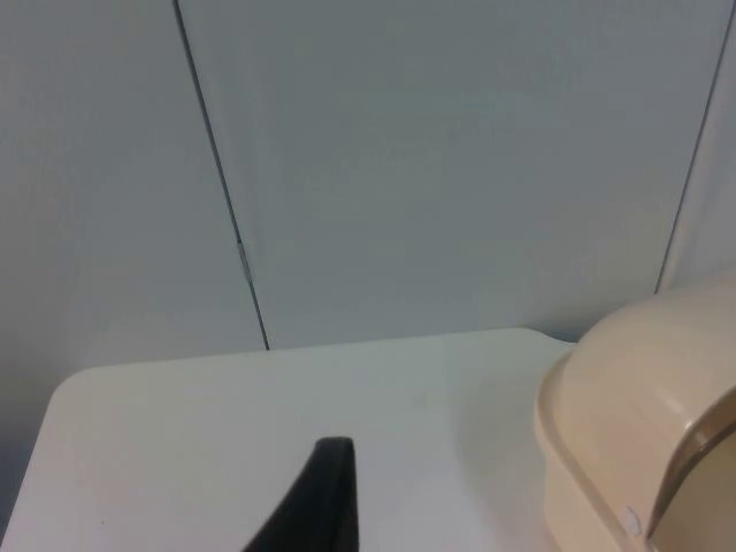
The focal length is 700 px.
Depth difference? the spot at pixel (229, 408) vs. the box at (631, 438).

11 inches

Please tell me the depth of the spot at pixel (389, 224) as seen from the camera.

25 inches

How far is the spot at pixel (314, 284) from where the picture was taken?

27 inches

